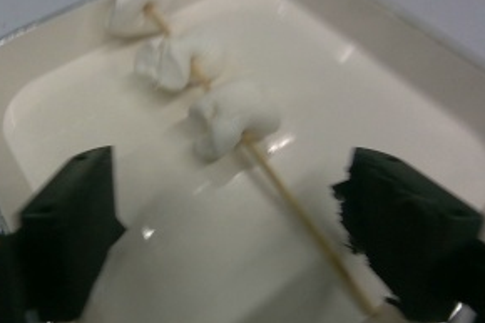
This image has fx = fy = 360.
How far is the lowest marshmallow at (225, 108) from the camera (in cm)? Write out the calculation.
Real size ≈ 1.9 cm
Endpoints: (215, 87), (240, 140)
Size in pixels = √((240 - 215)² + (140 - 87)²) = 59 px
Distance from the camera = focal length · real size / size in pixels = 360 · 1.9 / 59 = 11.6 cm
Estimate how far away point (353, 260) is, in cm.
10.4
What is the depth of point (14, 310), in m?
0.05
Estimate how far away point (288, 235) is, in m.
0.11
